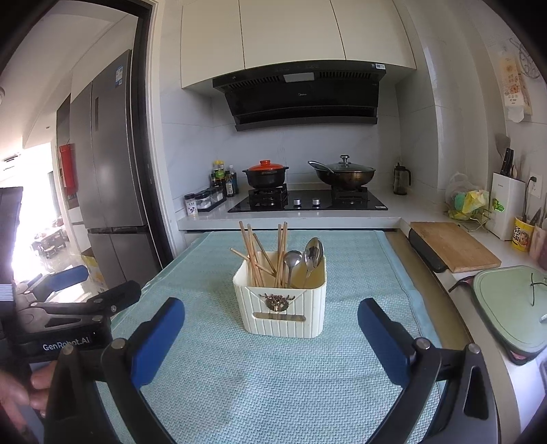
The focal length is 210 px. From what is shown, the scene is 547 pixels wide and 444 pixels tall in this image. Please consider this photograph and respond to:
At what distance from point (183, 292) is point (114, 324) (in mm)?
223

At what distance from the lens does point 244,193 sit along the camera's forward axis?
1380 millimetres

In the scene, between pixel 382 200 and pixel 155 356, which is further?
pixel 382 200

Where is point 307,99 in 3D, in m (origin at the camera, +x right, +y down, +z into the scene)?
(0.209, -0.757, 0.974)

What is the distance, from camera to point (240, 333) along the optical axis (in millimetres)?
394

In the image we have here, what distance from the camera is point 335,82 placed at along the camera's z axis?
0.857 metres

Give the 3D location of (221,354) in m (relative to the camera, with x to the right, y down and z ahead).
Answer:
(-0.091, 0.221, 0.342)

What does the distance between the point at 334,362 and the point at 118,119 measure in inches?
51.24

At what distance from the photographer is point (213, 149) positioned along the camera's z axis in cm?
129.7

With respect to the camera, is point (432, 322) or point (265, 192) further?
point (265, 192)

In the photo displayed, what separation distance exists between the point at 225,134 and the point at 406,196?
1.215m

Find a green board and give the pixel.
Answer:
(513, 307)

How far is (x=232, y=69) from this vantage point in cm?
78.8

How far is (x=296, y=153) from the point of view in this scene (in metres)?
1.260

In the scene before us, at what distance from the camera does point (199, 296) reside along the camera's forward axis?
50.8 cm

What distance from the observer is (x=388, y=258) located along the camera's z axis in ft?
1.906

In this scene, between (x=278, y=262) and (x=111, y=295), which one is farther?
(x=278, y=262)

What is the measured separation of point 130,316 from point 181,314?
0.481 m
